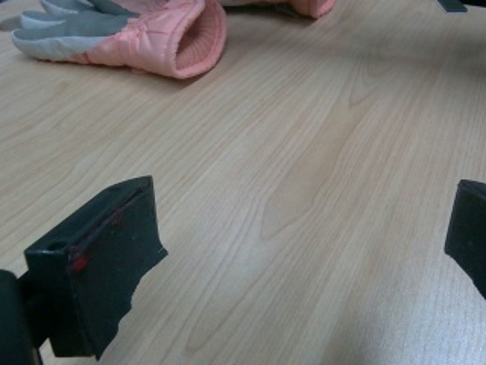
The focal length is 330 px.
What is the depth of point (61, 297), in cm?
6.2
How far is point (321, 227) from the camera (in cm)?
16.8
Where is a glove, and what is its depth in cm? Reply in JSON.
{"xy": [157, 35], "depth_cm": 24.3}
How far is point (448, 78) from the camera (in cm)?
26.2
